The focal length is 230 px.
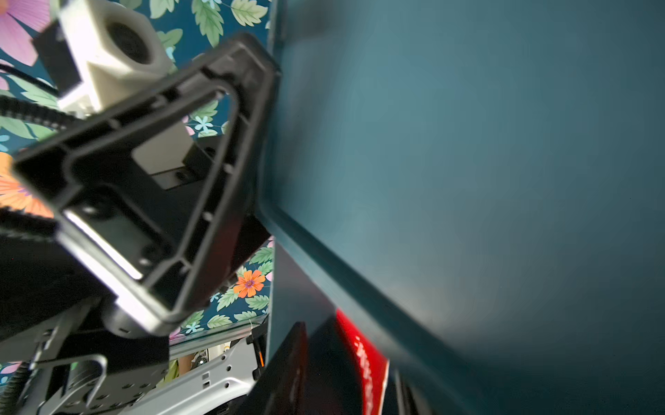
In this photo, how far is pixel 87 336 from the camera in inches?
5.72

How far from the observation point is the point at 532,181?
0.130 ft

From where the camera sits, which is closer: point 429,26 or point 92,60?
point 429,26

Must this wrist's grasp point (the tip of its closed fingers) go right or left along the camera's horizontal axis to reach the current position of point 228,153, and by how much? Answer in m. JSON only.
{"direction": "left", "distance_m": 0.032}

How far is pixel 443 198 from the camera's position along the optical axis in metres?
0.047

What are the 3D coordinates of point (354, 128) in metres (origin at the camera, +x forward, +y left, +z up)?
(0.061, -0.005, 0.019)

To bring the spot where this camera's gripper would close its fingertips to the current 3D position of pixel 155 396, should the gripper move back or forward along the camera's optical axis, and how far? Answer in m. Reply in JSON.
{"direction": "forward", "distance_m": 0.216}

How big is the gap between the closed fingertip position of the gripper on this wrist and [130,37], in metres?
0.168

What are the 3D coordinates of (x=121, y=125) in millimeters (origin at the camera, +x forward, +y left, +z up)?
(67, 62, 21)

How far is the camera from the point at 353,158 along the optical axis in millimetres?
62

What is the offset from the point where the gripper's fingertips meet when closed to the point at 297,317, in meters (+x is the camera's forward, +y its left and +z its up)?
(0.018, 0.020, -0.001)

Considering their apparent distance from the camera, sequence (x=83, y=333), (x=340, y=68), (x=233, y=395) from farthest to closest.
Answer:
(x=233, y=395) > (x=83, y=333) > (x=340, y=68)

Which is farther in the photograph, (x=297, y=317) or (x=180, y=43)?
(x=180, y=43)

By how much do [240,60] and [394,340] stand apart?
0.081 meters

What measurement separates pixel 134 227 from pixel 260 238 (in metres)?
0.062

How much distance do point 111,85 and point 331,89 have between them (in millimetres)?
116

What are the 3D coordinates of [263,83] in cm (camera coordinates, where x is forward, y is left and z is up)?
(5.9, 1.9, 2.8)

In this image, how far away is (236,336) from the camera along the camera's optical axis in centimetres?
70.1

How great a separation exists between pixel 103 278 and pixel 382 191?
86 millimetres

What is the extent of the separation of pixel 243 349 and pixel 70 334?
0.259 meters

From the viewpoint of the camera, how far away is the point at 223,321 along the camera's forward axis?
2.335 ft

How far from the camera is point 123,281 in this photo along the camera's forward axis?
7.0 centimetres

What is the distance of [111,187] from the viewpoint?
0.071m

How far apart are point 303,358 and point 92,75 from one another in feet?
0.480

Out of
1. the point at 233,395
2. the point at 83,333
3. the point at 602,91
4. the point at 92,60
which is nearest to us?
the point at 602,91

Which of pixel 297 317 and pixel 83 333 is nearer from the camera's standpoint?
pixel 297 317

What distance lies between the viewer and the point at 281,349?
0.256 ft
